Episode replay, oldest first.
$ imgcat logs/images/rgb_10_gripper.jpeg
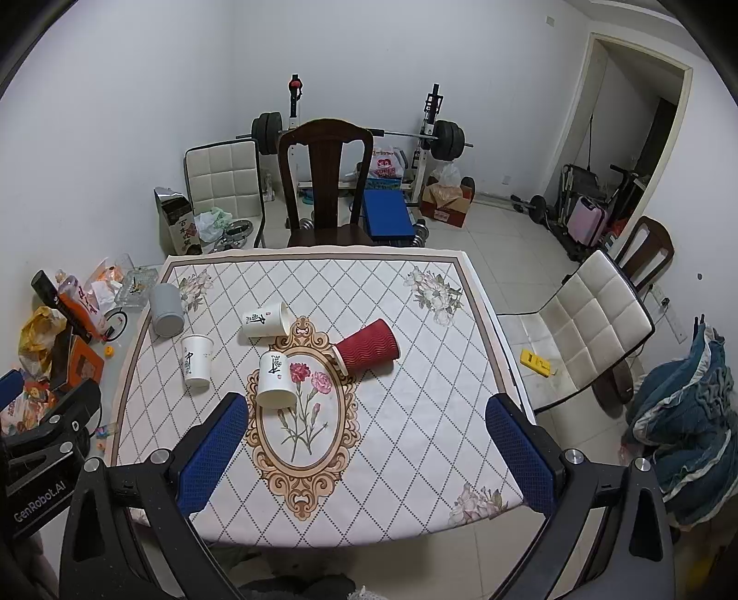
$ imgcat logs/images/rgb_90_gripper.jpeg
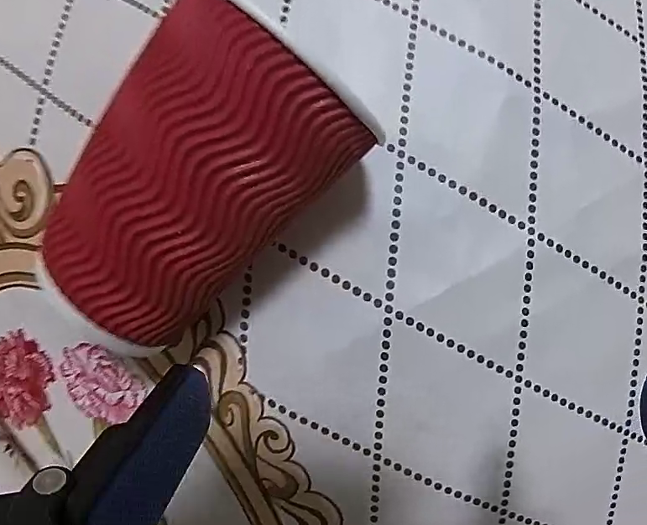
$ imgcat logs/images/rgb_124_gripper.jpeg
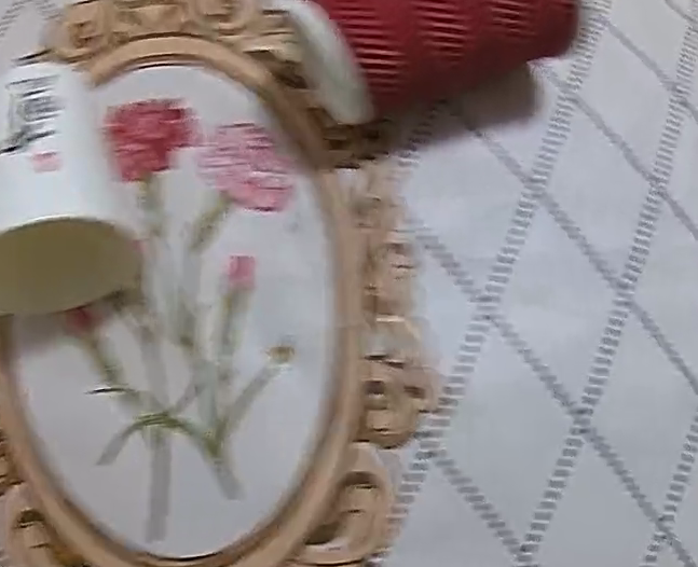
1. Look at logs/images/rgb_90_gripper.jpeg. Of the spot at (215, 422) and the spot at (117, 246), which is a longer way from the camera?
spot at (215, 422)
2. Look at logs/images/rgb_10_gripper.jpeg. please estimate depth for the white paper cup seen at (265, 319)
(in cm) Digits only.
54.1
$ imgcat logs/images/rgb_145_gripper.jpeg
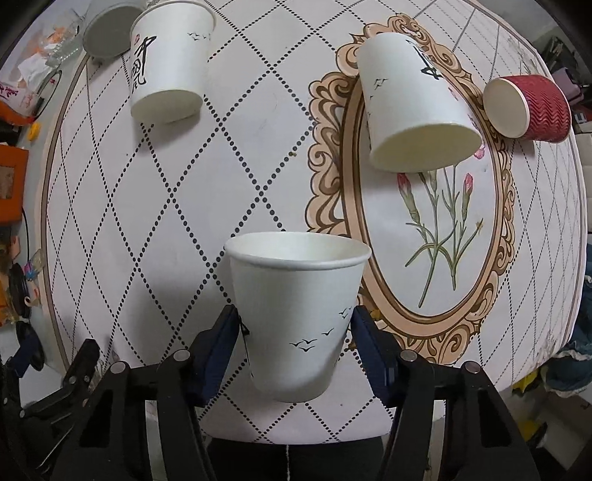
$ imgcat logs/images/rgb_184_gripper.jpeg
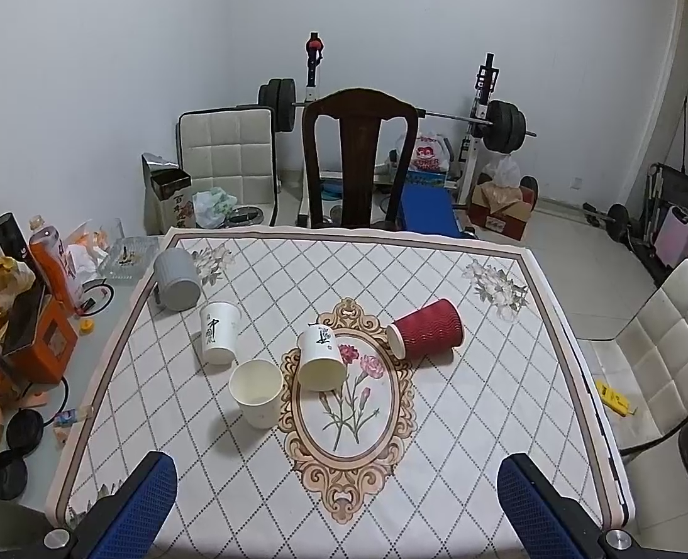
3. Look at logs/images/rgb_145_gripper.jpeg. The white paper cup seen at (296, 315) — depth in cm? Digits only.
8.8
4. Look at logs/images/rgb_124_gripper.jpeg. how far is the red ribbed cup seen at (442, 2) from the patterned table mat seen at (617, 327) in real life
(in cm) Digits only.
15.9
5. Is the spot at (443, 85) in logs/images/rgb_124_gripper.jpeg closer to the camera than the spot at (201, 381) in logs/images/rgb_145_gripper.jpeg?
no
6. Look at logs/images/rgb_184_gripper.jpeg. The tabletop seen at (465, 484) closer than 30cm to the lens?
no
